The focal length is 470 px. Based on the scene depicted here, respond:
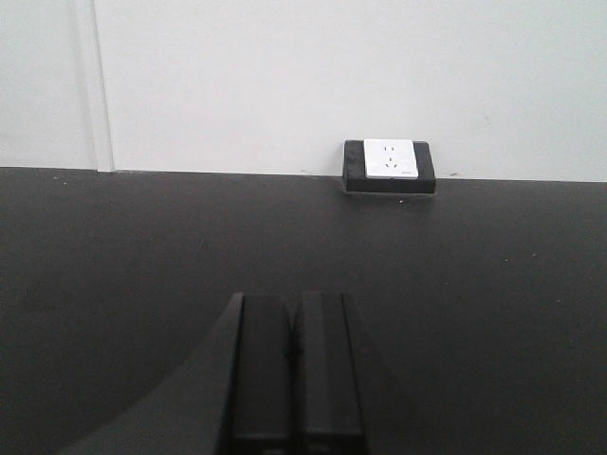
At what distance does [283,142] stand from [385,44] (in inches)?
9.35

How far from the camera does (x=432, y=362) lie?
386mm

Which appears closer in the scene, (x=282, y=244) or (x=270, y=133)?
(x=282, y=244)

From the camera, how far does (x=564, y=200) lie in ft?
2.496

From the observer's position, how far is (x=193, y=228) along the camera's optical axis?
62.1 centimetres

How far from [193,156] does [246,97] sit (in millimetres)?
146

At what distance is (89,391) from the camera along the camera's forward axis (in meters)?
0.345

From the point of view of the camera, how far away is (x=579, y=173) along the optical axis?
84.7 cm

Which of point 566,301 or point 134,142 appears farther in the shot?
point 134,142

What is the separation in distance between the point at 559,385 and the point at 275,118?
1.944 feet

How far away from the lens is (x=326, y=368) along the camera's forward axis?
8.8cm

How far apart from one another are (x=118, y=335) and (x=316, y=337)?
358 millimetres

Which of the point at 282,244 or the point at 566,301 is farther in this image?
the point at 282,244

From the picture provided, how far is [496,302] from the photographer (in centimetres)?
47.2

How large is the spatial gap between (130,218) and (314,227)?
0.255m

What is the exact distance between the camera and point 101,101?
81.5 centimetres

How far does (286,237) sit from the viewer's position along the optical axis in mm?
606

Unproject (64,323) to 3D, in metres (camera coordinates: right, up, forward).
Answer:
(-0.204, -0.104, 0.422)

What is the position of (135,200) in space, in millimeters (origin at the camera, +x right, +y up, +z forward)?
(-241, 11, 714)

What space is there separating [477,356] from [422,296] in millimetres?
95

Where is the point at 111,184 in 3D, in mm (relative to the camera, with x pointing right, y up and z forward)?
(-304, 39, 784)

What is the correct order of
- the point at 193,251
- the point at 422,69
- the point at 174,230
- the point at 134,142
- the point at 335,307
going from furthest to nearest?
the point at 134,142, the point at 422,69, the point at 174,230, the point at 193,251, the point at 335,307

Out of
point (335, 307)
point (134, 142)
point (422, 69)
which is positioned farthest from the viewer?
point (134, 142)
